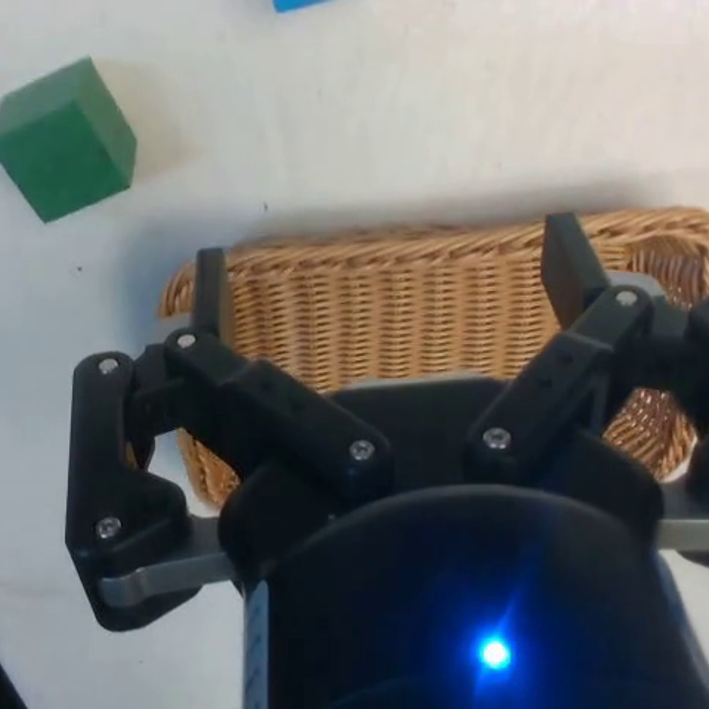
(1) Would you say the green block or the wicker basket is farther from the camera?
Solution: the wicker basket
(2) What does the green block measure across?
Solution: ~0.065 meters
